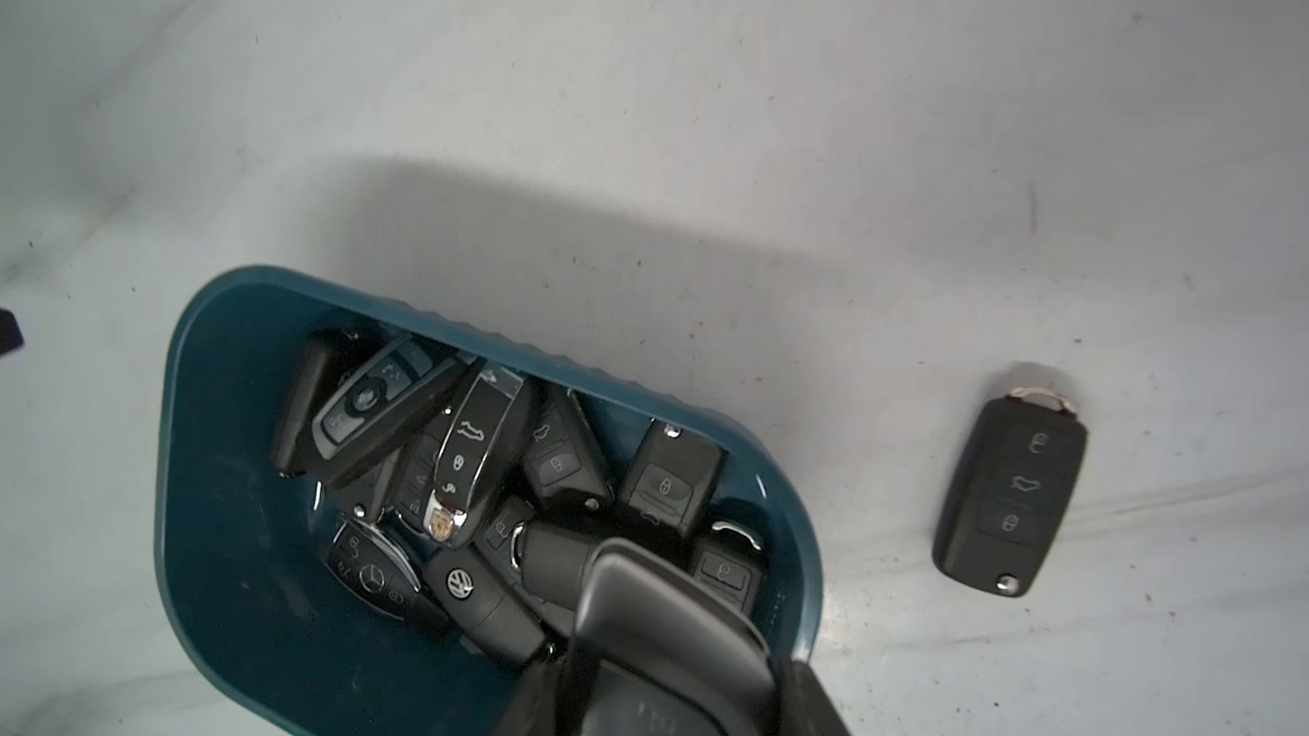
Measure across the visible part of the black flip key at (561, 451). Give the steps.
Real span ≈ 3.2 cm
Edge pixels: (523, 467), (595, 437)
Span in the image = √((595 − 523)² + (467 − 437)²) = 78 px
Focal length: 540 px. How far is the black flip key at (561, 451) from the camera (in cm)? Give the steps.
Depth = focal length × real span / span in the image = 540 × 3.2 / 78 = 22.2 cm
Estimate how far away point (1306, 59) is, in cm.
16.0
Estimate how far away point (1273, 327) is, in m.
0.168
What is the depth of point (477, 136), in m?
0.224
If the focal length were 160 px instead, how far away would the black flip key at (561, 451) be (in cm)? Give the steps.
Depth = focal length × real span / span in the image = 160 × 3.2 / 78 = 6.6 cm
